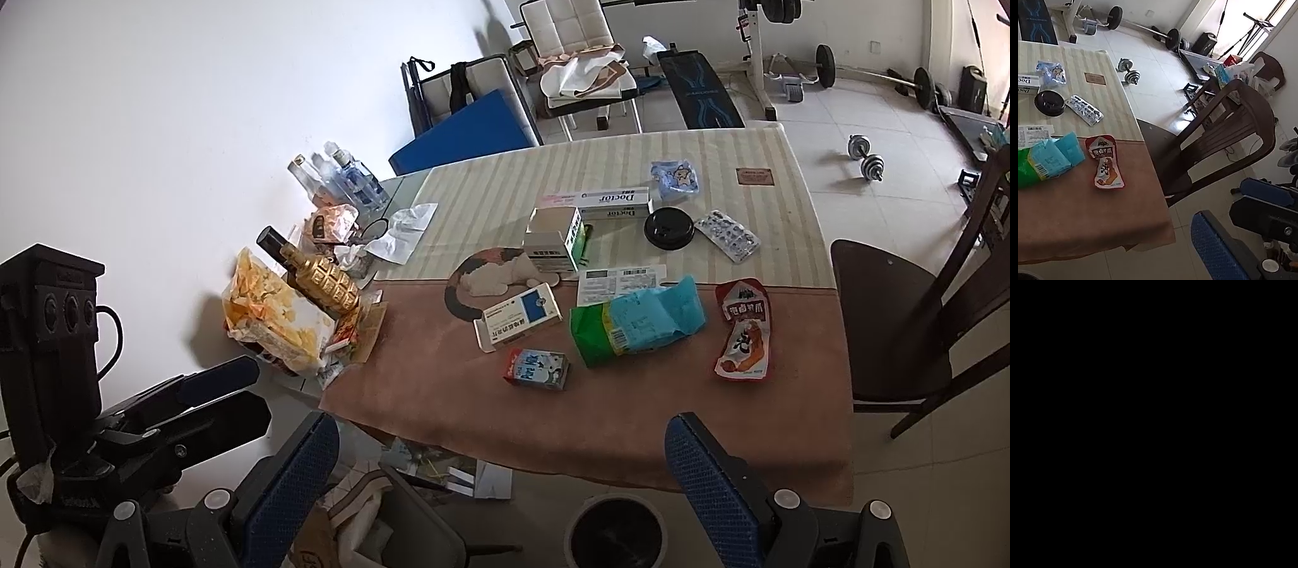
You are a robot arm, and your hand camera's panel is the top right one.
<question>Where along the depth axis is the table @ (1043, 221), counting from the camera (centimetres)? Write numbers in words.</question>
<answer>Forty-six centimetres.</answer>
<question>Does the green packet @ (1022, 170) lie beyond 20 centimetres of the camera? Reply YES or NO.</question>
<answer>YES.</answer>
<question>Does the spot at pixel (1148, 251) or the red pouch @ (1107, 167) sit farther from the camera?</question>
<answer>The spot at pixel (1148, 251).</answer>
<question>Depth of the spot at pixel (1023, 257) from the viewer (centimetres)? Write numbers in words.</question>
<answer>Forty-one centimetres.</answer>
<question>Which is the more faraway one, the spot at pixel (1082, 203) or the spot at pixel (1232, 140)?</question>
<answer>The spot at pixel (1232, 140).</answer>
<question>Going by depth from the camera, is the spot at pixel (1046, 217) the nearer one relative to the spot at pixel (1093, 8)? Reply YES or NO.</question>
<answer>YES.</answer>
